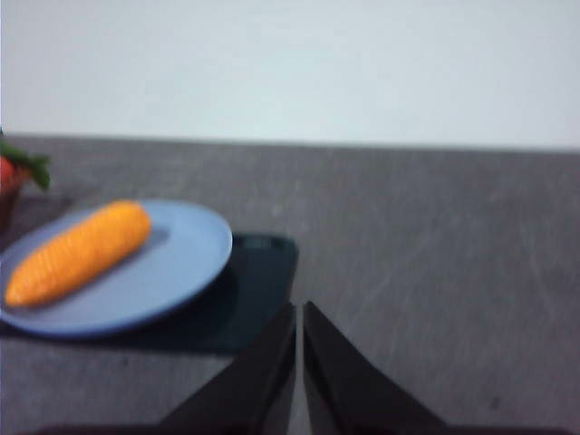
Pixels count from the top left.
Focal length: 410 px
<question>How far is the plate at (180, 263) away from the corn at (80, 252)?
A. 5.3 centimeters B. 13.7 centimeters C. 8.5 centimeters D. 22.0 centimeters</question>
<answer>C. 8.5 centimeters</answer>
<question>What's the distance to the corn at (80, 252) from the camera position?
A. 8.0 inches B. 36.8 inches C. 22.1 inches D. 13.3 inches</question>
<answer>D. 13.3 inches</answer>
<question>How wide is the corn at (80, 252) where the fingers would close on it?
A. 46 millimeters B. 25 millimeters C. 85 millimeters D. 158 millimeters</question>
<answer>A. 46 millimeters</answer>
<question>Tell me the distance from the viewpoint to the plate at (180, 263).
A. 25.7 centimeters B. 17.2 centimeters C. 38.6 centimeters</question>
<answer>C. 38.6 centimeters</answer>
